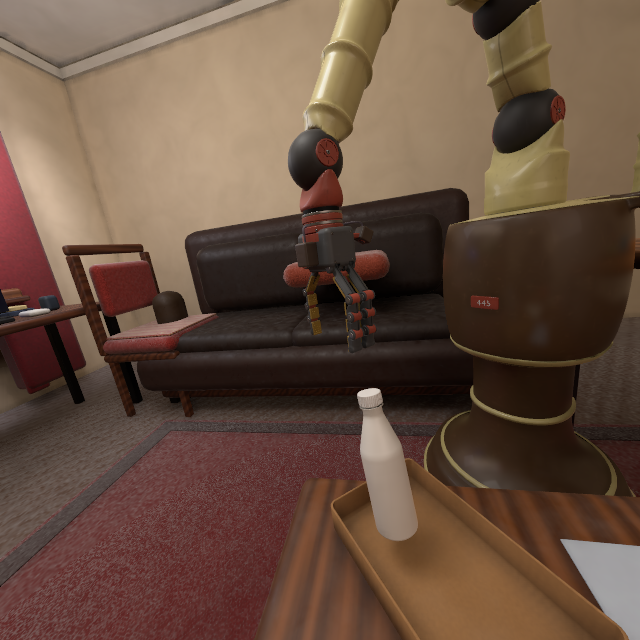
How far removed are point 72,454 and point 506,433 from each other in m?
2.019

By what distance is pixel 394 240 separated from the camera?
1684 mm

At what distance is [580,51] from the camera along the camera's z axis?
1.920 m

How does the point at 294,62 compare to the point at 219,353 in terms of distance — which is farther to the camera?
the point at 294,62

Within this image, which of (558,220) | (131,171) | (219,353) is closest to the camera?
(558,220)

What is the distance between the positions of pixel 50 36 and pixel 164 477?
3.646 metres

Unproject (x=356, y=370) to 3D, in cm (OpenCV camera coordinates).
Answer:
(17.6, 24.4, 134.2)

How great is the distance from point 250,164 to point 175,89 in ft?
3.083

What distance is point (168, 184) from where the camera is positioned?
9.129 feet

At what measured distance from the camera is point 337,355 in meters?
1.355

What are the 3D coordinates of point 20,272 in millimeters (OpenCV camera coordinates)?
(-2206, -350, 2046)

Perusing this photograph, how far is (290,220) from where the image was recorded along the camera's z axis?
191.0cm

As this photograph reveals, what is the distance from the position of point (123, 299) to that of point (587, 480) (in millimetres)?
2249

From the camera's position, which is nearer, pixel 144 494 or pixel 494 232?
pixel 494 232

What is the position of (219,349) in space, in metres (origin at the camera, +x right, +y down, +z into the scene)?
(-0.561, 0.165, 1.551)

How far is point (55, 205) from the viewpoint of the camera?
2568mm

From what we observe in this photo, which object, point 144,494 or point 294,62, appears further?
point 294,62

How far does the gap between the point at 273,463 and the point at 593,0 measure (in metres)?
3.460

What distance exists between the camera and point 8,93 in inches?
90.31

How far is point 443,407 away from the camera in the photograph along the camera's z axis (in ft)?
4.771

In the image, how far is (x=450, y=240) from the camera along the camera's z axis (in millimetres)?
704

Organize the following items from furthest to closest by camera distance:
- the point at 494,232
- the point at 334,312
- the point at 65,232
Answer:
the point at 65,232 → the point at 334,312 → the point at 494,232

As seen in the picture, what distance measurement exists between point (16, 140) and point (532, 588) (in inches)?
153.25
